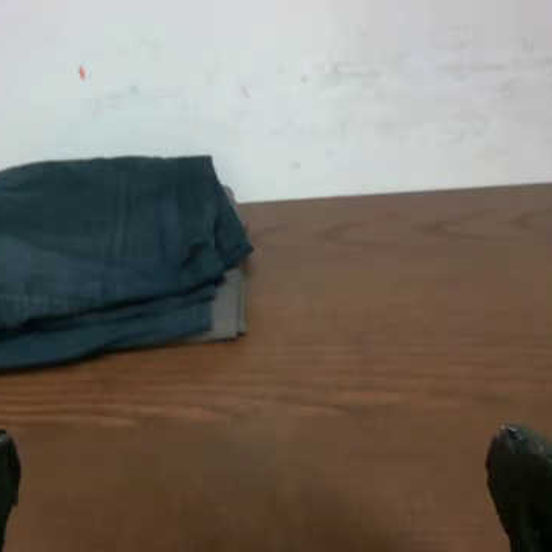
If the photo were mistakenly rotated 180 degrees and then flipped top-to-bottom, which side of centre would the cloth near (89,247) be on, left or right?
right

Taking x to grow rightward, would the offset dx = x_centre - x_object for the cloth near (89,247) be positive or negative?
positive

